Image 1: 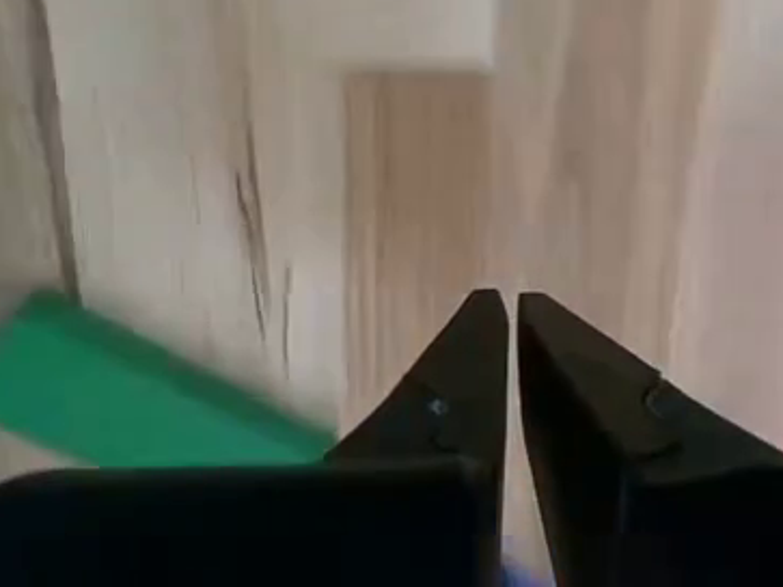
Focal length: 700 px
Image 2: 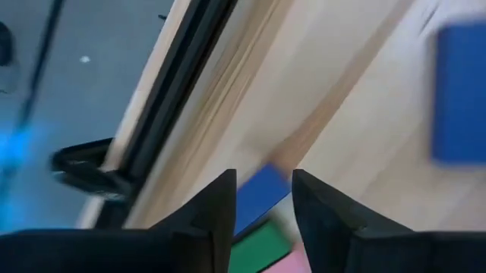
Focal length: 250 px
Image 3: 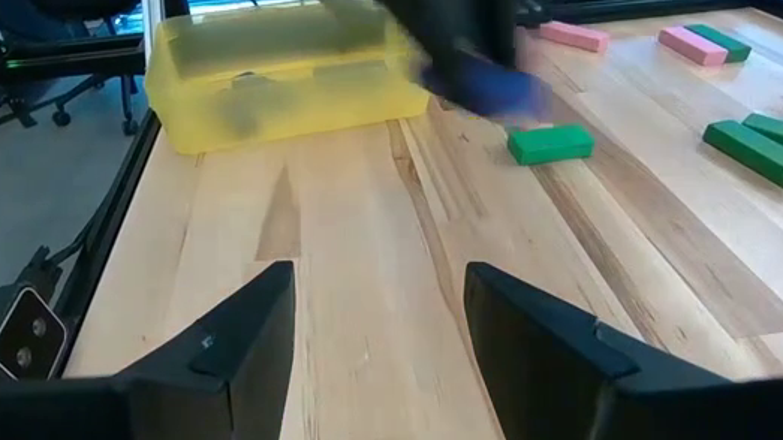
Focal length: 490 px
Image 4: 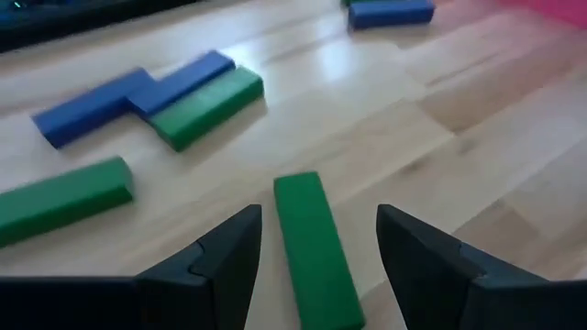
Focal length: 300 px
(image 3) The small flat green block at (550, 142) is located 317 millimetres from the end effector's fingertips.
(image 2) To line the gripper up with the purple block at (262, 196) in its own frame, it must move 43 millimetres down.
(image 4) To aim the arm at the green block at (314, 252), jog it 2 millimetres to the left and 24 millimetres down.
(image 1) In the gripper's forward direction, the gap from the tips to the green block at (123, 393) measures 30 millimetres.
